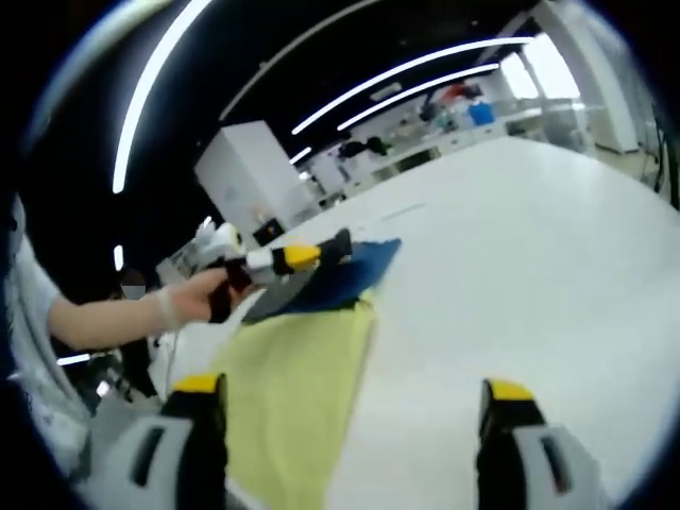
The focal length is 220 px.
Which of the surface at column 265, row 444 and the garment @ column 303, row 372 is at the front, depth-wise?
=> surface at column 265, row 444
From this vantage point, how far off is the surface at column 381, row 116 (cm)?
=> 525.8
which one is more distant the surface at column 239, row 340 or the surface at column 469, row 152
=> surface at column 469, row 152
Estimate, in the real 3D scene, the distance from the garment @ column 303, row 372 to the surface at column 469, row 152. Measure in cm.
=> 95.2
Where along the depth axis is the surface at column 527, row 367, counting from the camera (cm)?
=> 10.4
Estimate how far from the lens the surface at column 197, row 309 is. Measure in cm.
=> 25.6
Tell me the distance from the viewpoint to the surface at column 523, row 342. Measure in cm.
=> 12.0
